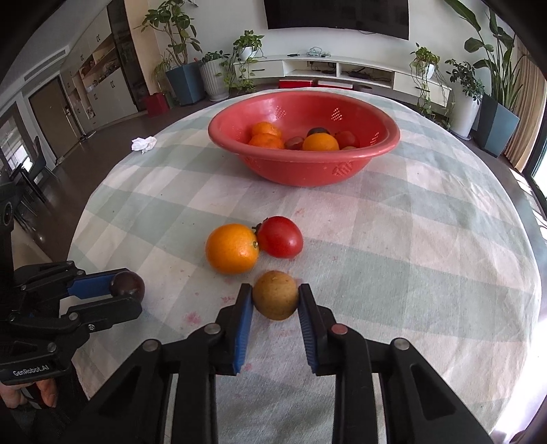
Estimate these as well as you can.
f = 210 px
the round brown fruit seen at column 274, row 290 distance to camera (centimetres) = 11
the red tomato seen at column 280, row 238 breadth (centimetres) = 3
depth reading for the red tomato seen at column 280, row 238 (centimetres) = 14
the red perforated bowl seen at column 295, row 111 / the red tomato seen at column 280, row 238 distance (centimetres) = 21
